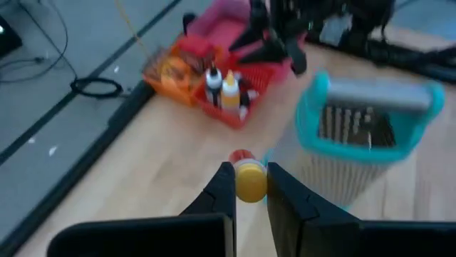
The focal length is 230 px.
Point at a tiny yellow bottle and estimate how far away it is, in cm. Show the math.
Position in the image: (230, 96)
Endpoints: (230, 70), (230, 112)
Size in the image = 112 - 70 = 42 px
Actual size ≈ 7.7 cm
Depth = focal length × actual size / size in the image = 230 × 7.7 / 42 = 42.2 cm
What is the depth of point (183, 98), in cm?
46.1
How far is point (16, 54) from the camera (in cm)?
181.7
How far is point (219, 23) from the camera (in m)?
0.633
